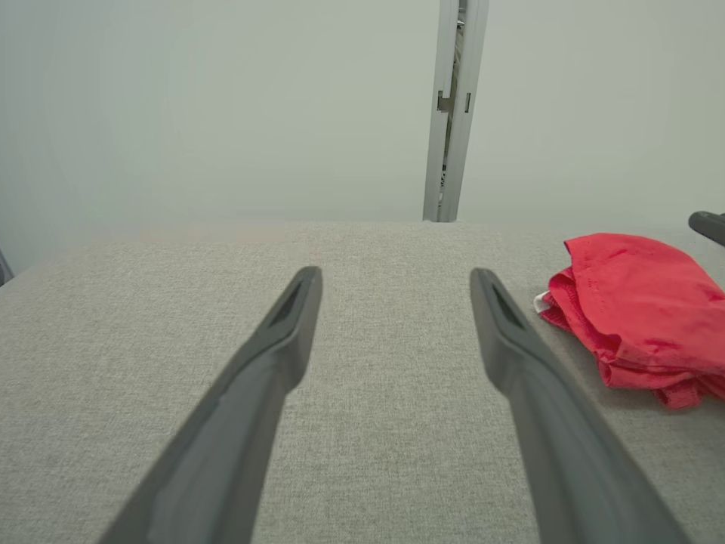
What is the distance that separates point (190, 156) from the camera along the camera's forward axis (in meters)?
0.74

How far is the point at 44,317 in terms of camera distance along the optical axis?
0.32 meters

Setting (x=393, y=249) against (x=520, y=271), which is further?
(x=393, y=249)

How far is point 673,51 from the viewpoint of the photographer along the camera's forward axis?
0.61 m

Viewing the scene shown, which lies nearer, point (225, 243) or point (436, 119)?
point (225, 243)

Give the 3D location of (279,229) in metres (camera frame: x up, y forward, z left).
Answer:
(0.053, 0.458, 0.102)

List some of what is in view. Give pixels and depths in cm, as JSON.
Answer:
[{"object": "garment", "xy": [667, 324], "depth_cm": 23.4}]

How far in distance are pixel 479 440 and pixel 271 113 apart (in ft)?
2.19

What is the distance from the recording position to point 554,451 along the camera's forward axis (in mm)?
61

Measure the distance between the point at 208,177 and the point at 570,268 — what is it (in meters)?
0.71

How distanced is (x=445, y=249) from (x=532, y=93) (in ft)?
1.51

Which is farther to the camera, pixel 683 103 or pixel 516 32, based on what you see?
pixel 683 103

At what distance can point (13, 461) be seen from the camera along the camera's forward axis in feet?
0.70

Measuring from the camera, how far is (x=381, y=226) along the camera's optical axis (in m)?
0.47

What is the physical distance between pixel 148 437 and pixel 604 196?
0.89 metres

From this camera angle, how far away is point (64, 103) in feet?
2.25

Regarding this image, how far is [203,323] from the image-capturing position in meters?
0.31

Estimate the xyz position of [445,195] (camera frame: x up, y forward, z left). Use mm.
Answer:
(166, 778, -180)
